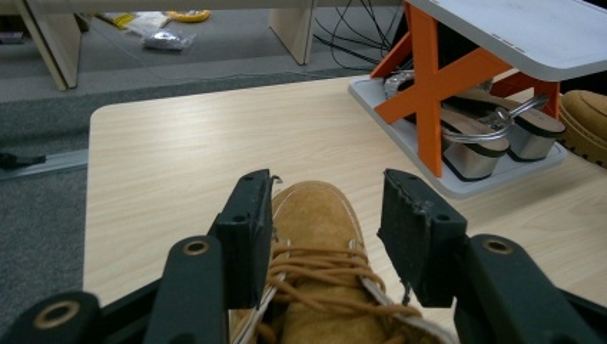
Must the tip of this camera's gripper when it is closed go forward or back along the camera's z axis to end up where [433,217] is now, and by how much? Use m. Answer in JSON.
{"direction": "back", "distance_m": 0.040}

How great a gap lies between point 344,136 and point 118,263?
0.984 ft

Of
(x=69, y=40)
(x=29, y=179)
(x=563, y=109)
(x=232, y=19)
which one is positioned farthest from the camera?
(x=232, y=19)

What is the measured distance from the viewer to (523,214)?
1.221ft

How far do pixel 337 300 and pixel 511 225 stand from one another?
29.2 centimetres

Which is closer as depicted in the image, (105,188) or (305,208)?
(305,208)

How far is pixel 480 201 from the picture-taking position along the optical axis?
377 millimetres

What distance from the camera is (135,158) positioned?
14.02 inches

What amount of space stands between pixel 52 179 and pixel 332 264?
1.281 metres

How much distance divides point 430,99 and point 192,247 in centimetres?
35.5

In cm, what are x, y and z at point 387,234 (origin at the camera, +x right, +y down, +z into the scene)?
(2.7, 2.0, 9.9)

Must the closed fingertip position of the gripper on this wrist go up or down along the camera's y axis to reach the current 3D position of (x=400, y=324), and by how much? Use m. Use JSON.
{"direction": "down", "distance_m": 0.068}

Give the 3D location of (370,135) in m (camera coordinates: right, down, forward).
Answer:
(0.094, -0.053, 0.441)

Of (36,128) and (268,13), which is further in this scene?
(268,13)

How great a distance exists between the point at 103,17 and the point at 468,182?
235.7 cm

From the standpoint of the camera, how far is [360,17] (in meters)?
2.281

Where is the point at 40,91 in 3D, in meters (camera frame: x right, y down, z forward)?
(-1.201, -0.373, 1.408)

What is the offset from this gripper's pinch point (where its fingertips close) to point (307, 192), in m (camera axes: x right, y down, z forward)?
(-0.006, 0.010, 0.153)

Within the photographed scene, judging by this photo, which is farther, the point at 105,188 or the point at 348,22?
the point at 348,22

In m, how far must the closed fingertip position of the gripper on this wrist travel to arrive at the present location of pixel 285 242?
0.114

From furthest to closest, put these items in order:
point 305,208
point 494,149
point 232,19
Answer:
point 232,19, point 494,149, point 305,208

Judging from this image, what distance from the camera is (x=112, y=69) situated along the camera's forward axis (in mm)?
1588

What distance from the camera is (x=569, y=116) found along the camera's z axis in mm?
464

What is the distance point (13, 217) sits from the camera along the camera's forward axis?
0.986 meters

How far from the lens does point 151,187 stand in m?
0.331

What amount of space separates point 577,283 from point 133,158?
19.47 inches

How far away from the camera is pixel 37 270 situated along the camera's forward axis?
0.883 meters
